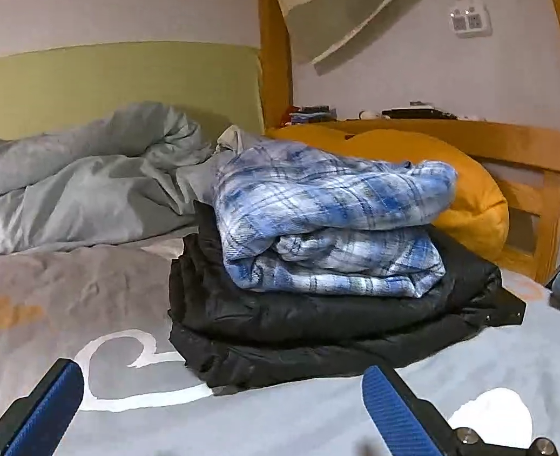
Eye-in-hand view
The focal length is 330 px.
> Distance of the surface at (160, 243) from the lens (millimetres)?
~586 mm.
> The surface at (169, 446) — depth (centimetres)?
~15.5 cm.
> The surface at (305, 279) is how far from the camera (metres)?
~0.217 m.
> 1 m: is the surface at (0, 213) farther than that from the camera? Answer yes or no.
No.
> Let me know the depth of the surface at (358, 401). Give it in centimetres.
~19.7 cm.
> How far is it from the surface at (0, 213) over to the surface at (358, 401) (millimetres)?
~655 mm.
